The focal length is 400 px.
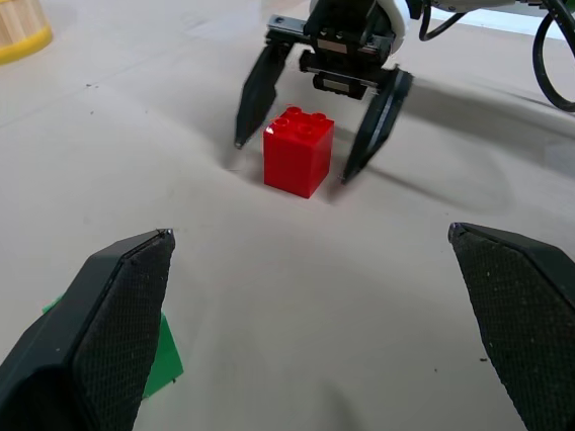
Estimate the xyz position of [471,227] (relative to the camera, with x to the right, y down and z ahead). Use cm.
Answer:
(4.4, 0.3, 9.6)

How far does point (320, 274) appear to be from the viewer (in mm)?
192

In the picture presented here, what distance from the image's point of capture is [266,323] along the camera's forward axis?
0.17 metres

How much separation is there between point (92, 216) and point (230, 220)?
0.08 m

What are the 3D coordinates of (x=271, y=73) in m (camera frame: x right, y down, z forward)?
(-0.010, -0.092, 0.257)

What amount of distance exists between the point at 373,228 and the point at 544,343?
0.15 m

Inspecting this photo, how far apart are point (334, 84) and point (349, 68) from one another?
0.051 ft

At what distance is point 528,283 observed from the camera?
7.3 centimetres

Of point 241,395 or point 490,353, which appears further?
point 241,395

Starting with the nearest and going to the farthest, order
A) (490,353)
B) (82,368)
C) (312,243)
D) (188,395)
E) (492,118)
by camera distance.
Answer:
1. (82,368)
2. (490,353)
3. (188,395)
4. (312,243)
5. (492,118)

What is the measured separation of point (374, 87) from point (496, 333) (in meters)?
0.18

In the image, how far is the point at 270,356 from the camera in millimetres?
159

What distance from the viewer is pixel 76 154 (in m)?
0.27

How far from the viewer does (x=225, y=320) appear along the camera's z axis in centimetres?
17.1

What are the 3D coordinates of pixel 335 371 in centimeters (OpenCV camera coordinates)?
(1.9, 6.1, 15.4)

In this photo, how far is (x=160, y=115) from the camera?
1.025 feet

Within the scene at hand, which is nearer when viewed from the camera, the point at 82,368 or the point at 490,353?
the point at 82,368

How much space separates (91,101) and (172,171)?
5.66 inches

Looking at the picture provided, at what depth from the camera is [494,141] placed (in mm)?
283

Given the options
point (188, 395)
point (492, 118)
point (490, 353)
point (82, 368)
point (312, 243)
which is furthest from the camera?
point (492, 118)

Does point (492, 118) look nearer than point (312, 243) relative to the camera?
No

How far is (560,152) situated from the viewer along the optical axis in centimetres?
27.5

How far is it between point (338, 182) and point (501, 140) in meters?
0.13
